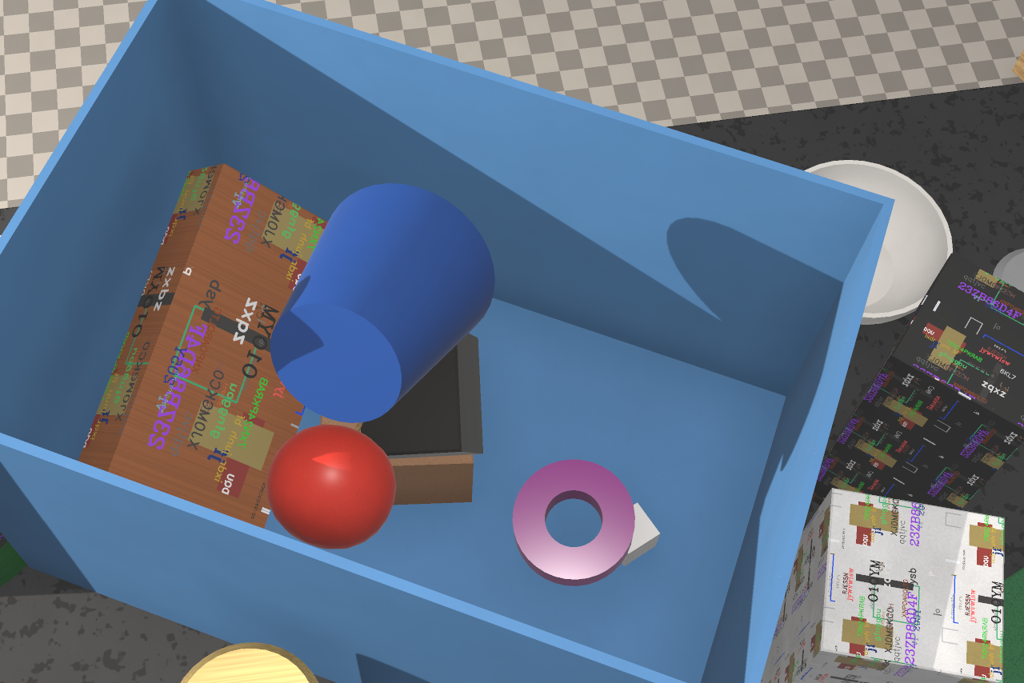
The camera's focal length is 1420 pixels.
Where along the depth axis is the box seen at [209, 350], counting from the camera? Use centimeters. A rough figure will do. I'd say 74 cm.
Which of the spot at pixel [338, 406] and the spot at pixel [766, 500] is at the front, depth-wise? The spot at pixel [338, 406] is in front.
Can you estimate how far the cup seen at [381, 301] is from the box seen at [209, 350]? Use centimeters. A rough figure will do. Estimated: 17 cm.
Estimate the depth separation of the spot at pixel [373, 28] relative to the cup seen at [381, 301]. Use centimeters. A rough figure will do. Depth difference is 133 cm.
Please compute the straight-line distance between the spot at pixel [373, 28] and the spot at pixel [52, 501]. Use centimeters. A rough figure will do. Roughly 138 cm in a straight line.
